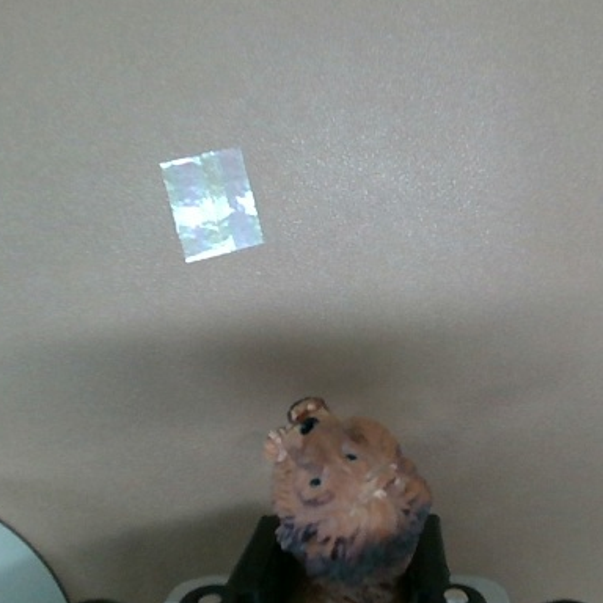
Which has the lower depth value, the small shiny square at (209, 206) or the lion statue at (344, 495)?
the lion statue
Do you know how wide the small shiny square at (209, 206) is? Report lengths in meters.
about 0.024 m
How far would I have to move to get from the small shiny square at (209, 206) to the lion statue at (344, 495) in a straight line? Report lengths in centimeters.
about 9.7 cm
